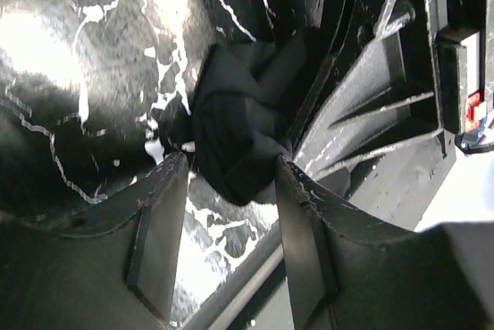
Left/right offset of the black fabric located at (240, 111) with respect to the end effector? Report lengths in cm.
right 0.3 centimeters
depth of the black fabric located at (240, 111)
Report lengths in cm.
15.7 centimeters
